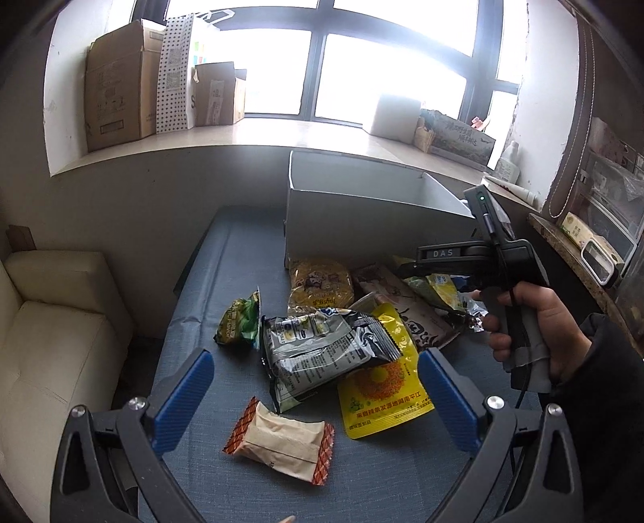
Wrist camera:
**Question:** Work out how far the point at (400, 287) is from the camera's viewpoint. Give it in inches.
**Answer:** I'd estimate 12.6 inches.

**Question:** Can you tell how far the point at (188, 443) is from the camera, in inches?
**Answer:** Looks like 6.2 inches.

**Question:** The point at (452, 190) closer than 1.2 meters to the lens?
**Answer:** Yes.

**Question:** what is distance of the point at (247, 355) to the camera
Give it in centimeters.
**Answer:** It's about 24.0 centimeters away.

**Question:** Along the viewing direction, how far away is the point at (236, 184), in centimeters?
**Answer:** The point at (236, 184) sits about 45.1 centimeters away.

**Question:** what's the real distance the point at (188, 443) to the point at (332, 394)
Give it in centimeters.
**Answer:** Just about 14.6 centimeters.

